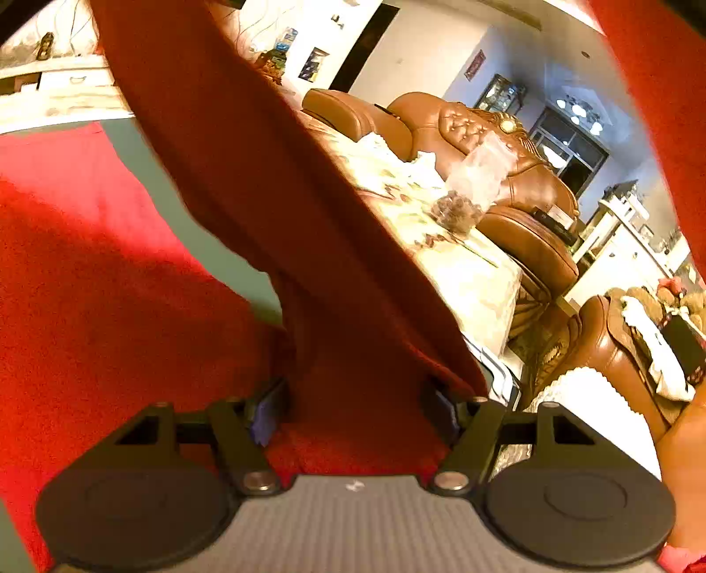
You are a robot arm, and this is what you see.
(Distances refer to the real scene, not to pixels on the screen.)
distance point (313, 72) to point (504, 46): 294 centimetres
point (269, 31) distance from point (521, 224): 226 centimetres
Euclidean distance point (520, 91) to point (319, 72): 355 centimetres
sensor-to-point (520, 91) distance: 393 centimetres
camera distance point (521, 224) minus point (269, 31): -53 centimetres
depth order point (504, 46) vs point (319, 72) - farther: point (504, 46)
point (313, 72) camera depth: 236 centimetres
